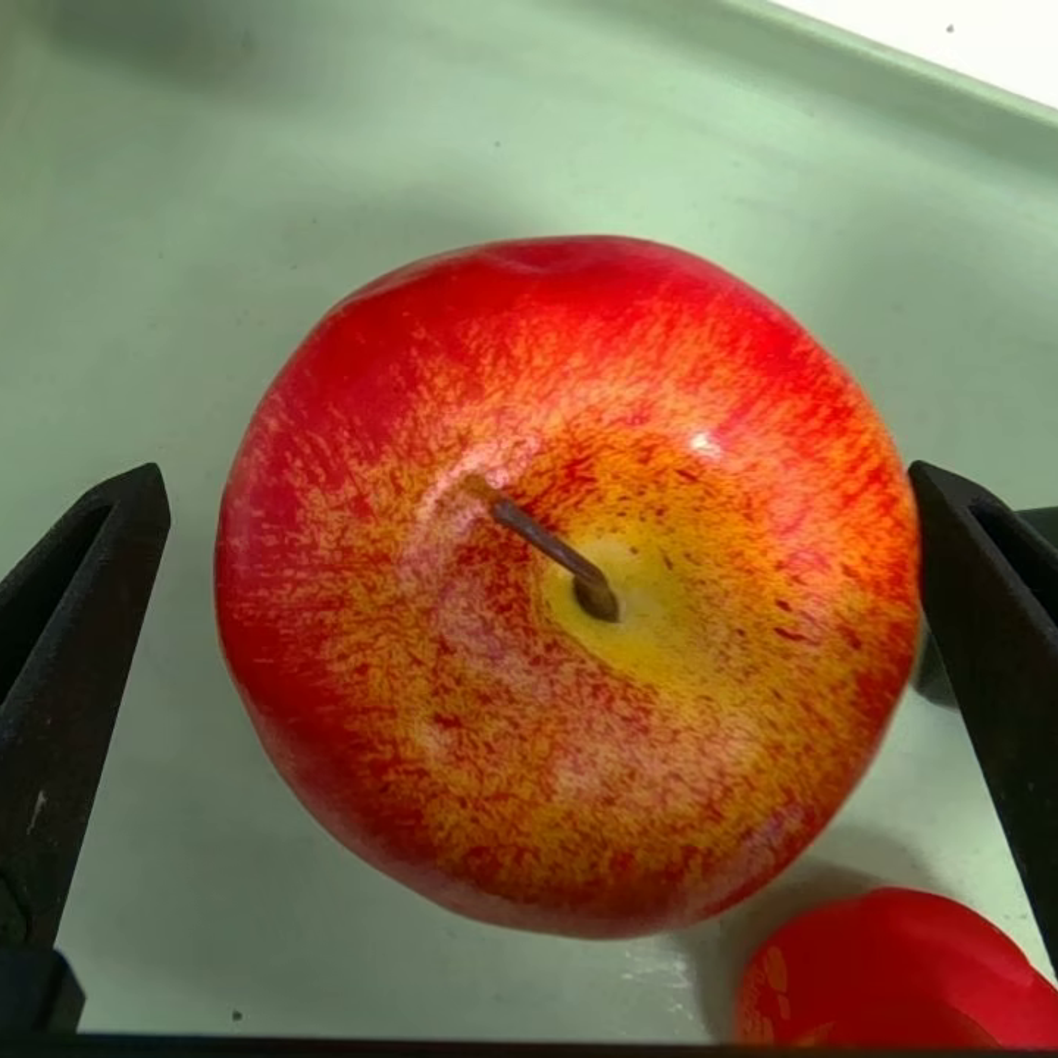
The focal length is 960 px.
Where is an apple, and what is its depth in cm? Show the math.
Pixel: (572, 545)
Edge pixels: (271, 387), (862, 771)
Span in the image = √((862 - 271)² + (771 - 387)²) = 705 px
Real span ≈ 7.0 cm
Distance = focal length × real span / span in the image = 960 × 7.0 / 705 = 9.5 cm
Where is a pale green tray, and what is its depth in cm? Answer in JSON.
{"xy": [185, 159], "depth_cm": 15.7}
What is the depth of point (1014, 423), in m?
0.164
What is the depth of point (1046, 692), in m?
0.085
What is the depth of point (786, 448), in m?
0.090
